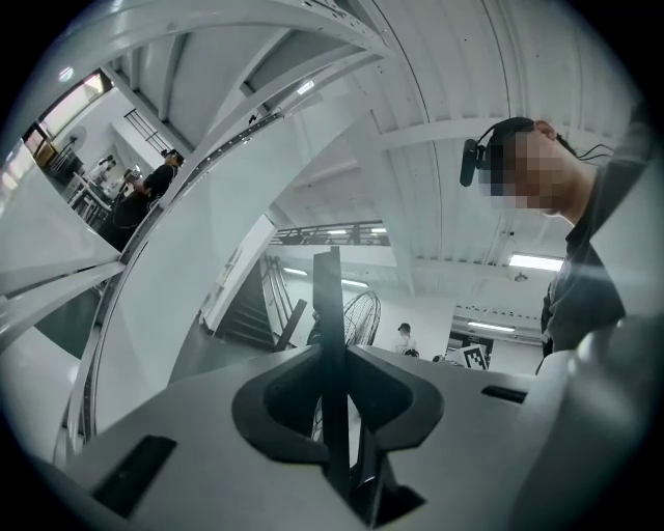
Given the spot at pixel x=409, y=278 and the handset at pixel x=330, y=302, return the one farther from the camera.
the spot at pixel x=409, y=278
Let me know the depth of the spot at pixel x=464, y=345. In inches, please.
146.5 in
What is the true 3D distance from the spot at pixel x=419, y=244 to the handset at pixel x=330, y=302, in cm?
260.5 cm
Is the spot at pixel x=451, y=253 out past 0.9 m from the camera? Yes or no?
yes
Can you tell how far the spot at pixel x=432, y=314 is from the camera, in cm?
292.6 cm
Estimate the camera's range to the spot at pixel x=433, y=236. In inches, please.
79.9 in
